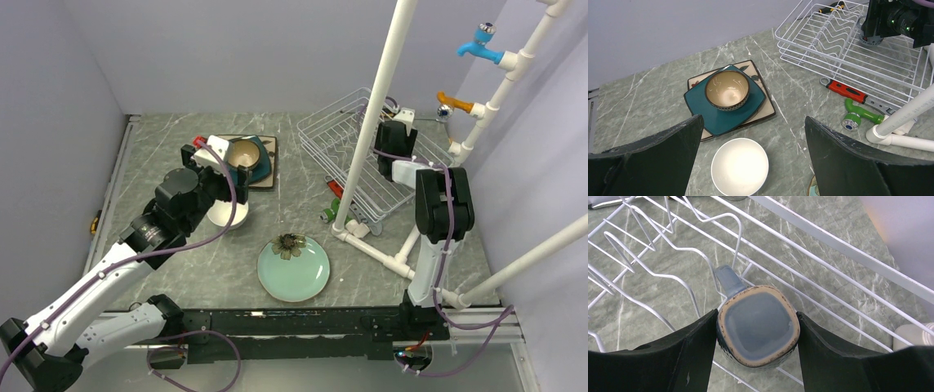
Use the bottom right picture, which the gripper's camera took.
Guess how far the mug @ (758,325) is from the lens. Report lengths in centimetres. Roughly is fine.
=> 11 cm
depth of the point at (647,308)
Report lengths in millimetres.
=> 204 mm
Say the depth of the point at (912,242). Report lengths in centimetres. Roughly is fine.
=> 25 cm
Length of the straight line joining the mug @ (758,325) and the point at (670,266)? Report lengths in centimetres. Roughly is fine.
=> 17 cm
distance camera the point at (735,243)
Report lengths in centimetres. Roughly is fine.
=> 24 cm
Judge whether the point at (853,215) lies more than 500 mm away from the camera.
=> no
